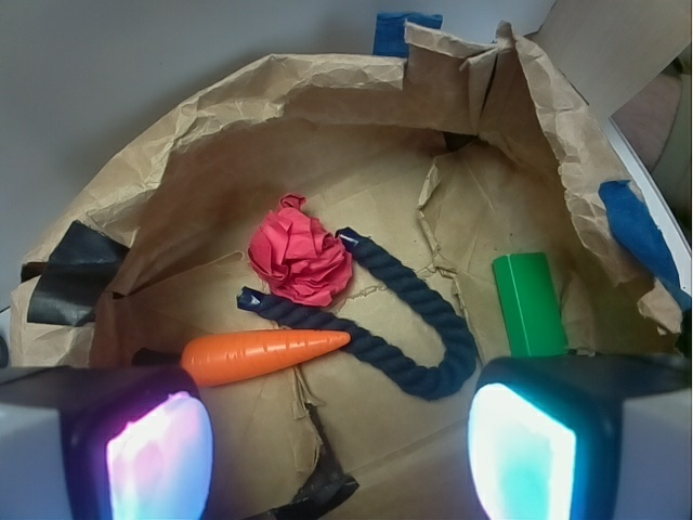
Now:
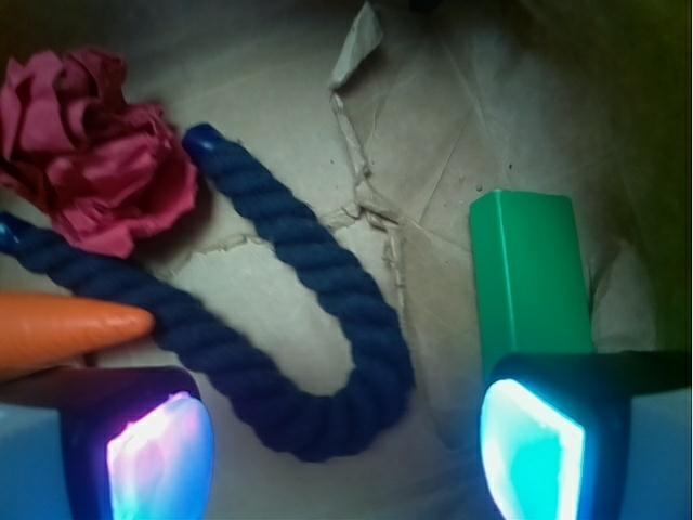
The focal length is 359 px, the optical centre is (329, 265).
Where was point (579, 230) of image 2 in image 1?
[550, 268]
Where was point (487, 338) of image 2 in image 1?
[510, 328]
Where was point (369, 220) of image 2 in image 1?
[441, 273]
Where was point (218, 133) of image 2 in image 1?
[356, 233]
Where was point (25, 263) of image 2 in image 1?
[263, 314]
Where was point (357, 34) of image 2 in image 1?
[430, 180]
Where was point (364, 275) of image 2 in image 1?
[446, 303]
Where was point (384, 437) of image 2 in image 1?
[464, 385]
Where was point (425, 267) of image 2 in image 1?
[473, 294]
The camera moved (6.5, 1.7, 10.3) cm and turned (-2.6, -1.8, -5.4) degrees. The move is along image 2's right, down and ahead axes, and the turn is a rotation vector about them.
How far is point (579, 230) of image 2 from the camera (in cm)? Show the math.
Match in image 1: (550, 268)
Lens distortion: too large to triangulate
Depth by eye ≈ 10.9 cm
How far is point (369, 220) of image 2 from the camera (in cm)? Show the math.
Match in image 1: (441, 273)
Lens distortion: small
Without the rotation = (441, 273) rotated by (2.6, 1.8, 5.4) degrees = (453, 268)
Shift in x = 453 - 369 = 84 px
Pixels from centre = 453 - 329 = 124 px
Depth = (focal length · move right - pixels from centre · move ahead) / shift = (359 · 6.5 - 124 · 10.3) / 84 = (2333.5 - 1277.2) / 84 = 1056.3 / 84 = 12.6 cm
